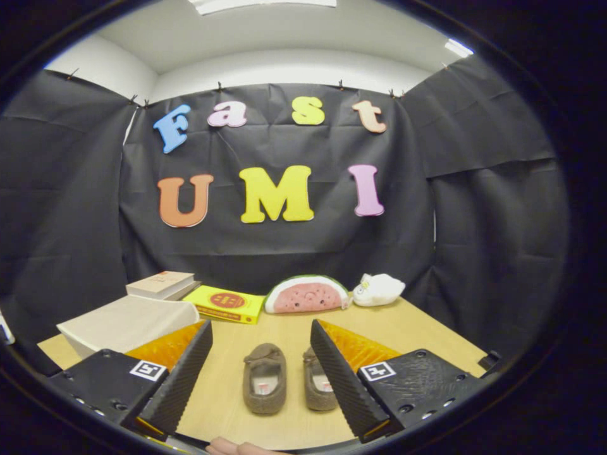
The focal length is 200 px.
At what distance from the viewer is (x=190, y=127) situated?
3.149ft

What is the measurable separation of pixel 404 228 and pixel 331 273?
19.55 inches

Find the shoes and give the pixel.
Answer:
[264, 379]

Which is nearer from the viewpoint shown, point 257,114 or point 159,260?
point 159,260

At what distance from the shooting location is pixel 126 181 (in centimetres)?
85.3

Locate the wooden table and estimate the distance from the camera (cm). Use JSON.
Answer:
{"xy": [416, 328], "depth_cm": 48.2}

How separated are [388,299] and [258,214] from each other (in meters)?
0.734

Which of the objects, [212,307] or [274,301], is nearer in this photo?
[212,307]

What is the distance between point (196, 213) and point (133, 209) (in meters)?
0.426

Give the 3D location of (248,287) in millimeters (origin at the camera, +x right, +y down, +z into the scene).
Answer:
(-266, 348, 953)

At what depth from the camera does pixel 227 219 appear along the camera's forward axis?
97.2 cm

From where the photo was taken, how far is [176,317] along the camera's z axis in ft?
0.965

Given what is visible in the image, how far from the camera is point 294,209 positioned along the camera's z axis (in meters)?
1.009

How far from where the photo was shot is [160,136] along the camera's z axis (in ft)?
3.091

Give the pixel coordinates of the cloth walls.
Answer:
(49, 208)

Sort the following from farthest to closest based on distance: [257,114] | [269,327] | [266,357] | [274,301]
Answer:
[257,114] → [274,301] → [269,327] → [266,357]

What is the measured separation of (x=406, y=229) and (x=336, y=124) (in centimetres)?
78.9

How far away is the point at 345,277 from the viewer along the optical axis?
3.366ft

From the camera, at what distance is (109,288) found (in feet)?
2.179

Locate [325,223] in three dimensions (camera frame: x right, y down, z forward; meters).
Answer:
(0.113, -0.024, 1.017)
